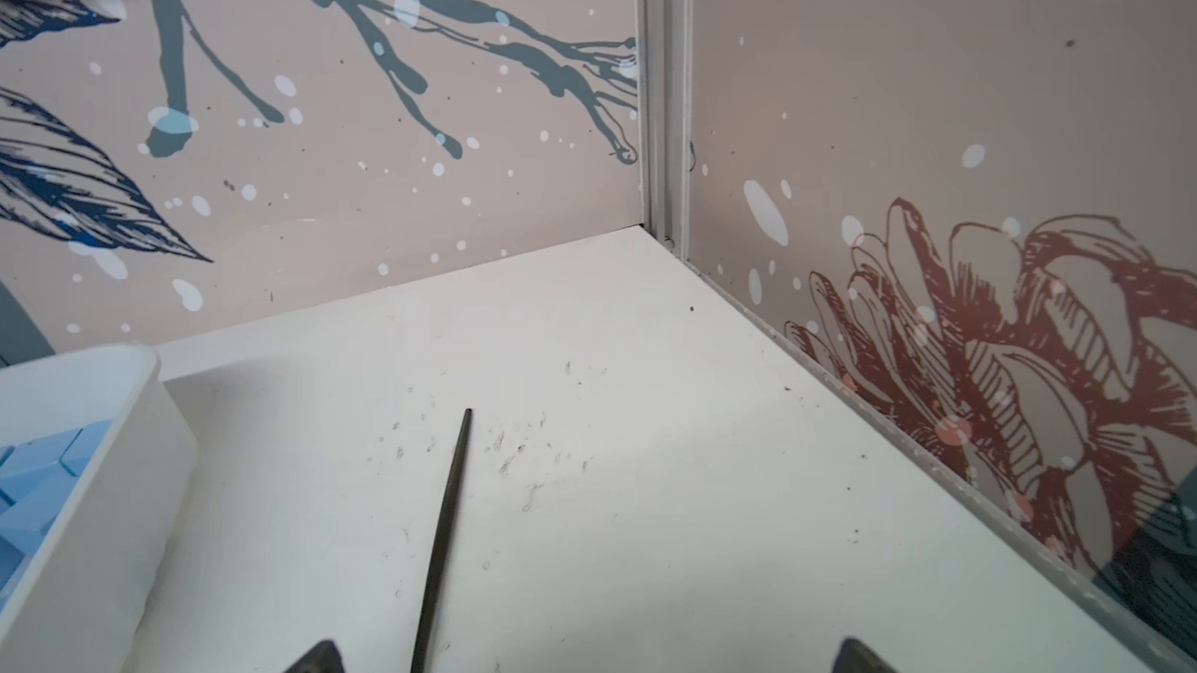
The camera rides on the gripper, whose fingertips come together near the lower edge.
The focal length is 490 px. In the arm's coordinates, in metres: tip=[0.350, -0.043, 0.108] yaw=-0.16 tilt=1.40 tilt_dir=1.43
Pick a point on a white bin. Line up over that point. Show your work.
White bin: pixel (117, 531)
Where the gripper would land: below the picture
Offset right in the picture ≈ -0.208 m
Offset up in the picture ≈ 0.084 m
Picture right, in the arm's axes = (cos(yaw), sin(yaw)) = (cos(-0.16), sin(-0.16)) = (0.987, -0.159)
Picture up, in the arm's axes = (-sin(yaw), cos(yaw)) = (0.159, 0.987)
Move = offset right * picture right + offset up * picture up = -0.208 * (0.987, -0.159) + 0.084 * (0.159, 0.987) = (-0.192, 0.116) m
New position = tip + move = (0.350, -0.043) + (-0.192, 0.116) = (0.158, 0.073) m
Length of the move = sqrt((-0.192)^2 + 0.116^2) = 0.224 m
Lined up before moving (within 0.02 m)? 0.224 >= 0.02, so no
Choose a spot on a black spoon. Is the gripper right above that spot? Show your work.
Black spoon: pixel (438, 552)
Where the gripper would land: below the picture
Offset right in the picture ≈ -0.078 m
Offset up in the picture ≈ 0.092 m
Picture right, in the arm's axes = (cos(yaw), sin(yaw)) = (cos(-0.16), sin(-0.16)) = (0.987, -0.159)
Picture up, in the arm's axes = (-sin(yaw), cos(yaw)) = (0.159, 0.987)
Move = offset right * picture right + offset up * picture up = -0.078 * (0.987, -0.159) + 0.092 * (0.159, 0.987) = (-0.062, 0.103) m
New position = tip + move = (0.350, -0.043) + (-0.062, 0.103) = (0.288, 0.060) m
Length of the move = sqrt((-0.062)^2 + 0.103^2) = 0.120 m
Lined up (within 0.02 m)? 0.120 >= 0.02, so no
